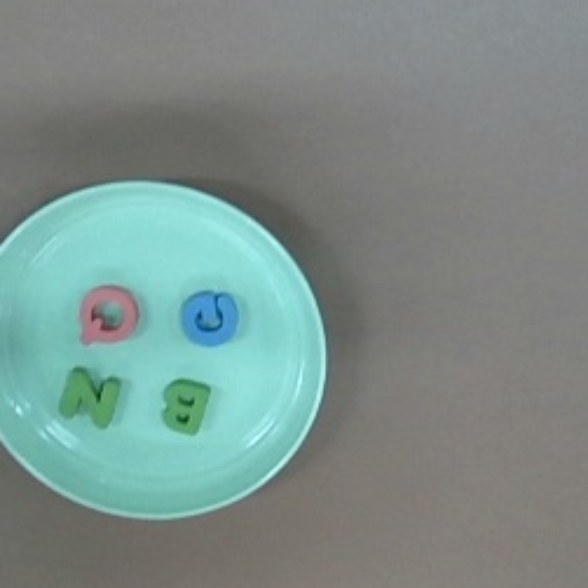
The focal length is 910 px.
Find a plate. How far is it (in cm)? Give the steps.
Location: (146, 340)
Edges: (146, 183), (146, 516)
Span in the image = 516 − 183 = 333 px
Real span ≈ 19.6 cm
Distance from the camera = focal length × real span / span in the image = 910 × 19.6 / 333 = 53.6 cm
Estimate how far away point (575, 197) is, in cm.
50.0
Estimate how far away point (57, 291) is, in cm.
51.2
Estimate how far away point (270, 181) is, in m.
0.498
